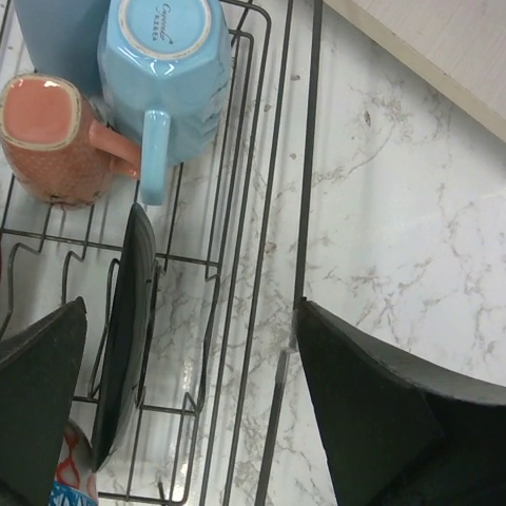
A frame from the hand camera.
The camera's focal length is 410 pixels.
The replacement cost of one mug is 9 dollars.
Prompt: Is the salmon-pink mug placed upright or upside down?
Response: The salmon-pink mug is placed upside down.

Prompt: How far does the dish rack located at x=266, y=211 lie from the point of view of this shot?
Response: The camera is 32.7 cm from the dish rack located at x=266, y=211.

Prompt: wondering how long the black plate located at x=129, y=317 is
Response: Approximately 12.4 cm.

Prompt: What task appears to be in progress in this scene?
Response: Handling dishes at a drying rack

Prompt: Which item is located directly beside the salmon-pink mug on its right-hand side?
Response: A light-blue mug is directly to the right of the salmon-pink mug.

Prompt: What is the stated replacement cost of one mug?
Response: The stated replacement cost of one mug is 9 dollars.

